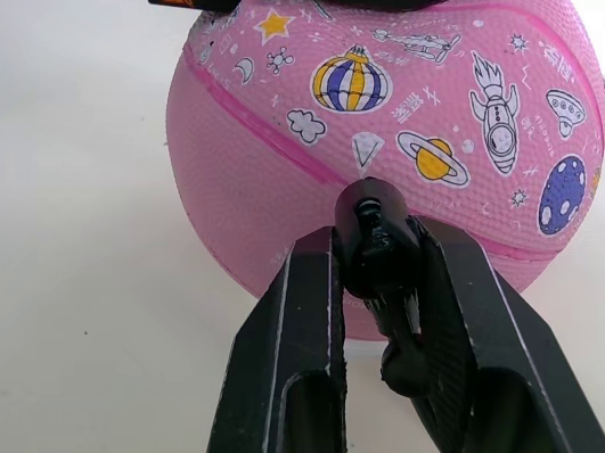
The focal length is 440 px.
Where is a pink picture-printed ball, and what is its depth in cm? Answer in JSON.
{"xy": [467, 100], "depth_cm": 11.8}
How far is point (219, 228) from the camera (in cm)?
14.4
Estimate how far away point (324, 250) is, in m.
0.083
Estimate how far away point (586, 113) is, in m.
0.135
